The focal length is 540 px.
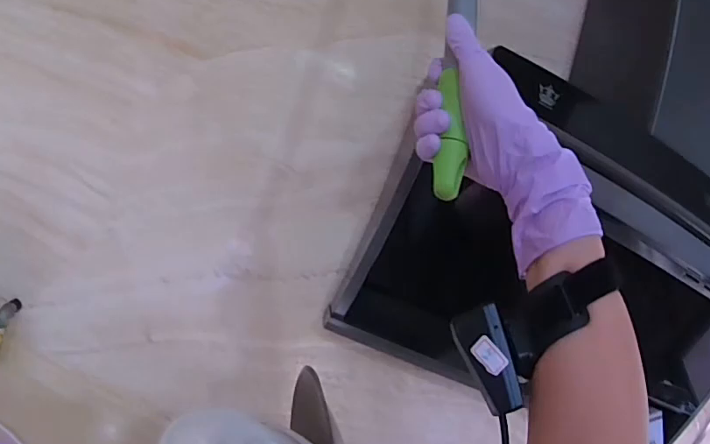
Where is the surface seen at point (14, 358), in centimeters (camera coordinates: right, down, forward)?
(-65.1, 28.5, 88.7)

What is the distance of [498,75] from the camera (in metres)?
0.356

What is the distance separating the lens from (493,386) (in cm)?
31.5

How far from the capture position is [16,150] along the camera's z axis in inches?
32.74

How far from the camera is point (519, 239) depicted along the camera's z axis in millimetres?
340

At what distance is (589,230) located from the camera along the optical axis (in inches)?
12.26

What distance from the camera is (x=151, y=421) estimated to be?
34.76 inches

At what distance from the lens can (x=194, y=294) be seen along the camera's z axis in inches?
35.82

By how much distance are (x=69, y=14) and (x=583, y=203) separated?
87.3 centimetres

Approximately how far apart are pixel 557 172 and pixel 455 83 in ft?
0.332

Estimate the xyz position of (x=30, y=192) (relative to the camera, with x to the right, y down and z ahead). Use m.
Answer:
(-0.587, -0.053, 0.854)

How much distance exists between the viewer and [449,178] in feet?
1.186

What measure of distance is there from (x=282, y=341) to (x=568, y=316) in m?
0.715

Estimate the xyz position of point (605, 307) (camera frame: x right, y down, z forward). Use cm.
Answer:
(15.2, 4.9, 29.2)

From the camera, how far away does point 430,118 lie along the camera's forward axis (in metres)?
0.366
